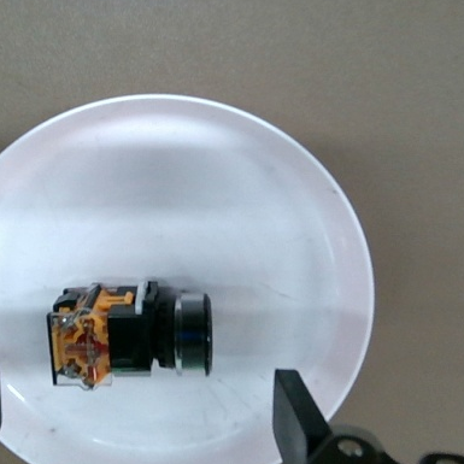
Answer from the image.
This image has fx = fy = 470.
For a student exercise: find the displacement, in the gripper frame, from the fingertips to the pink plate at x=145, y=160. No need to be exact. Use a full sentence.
The move is 0 centimeters right, 8 centimeters up and 4 centimeters forward.
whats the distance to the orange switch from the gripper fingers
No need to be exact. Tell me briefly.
The gap is 3 centimeters.
